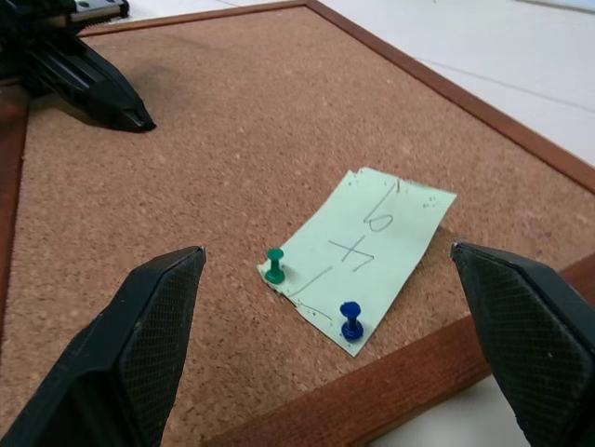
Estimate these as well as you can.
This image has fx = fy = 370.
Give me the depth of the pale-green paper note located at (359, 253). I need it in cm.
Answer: 15cm
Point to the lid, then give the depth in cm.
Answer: no lid visible
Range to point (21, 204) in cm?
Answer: 17cm
